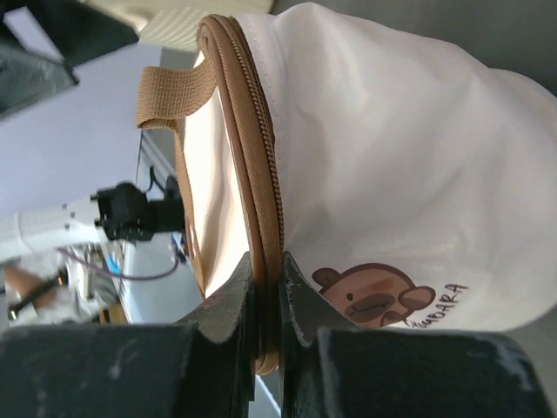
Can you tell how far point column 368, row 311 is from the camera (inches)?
Approximately 6.0 in
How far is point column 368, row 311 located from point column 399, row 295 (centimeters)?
Approximately 1.6 cm
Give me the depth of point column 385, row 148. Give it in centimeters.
Approximately 13.5 cm
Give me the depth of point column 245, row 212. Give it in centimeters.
Approximately 11.0 cm
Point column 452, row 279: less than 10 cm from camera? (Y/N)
N
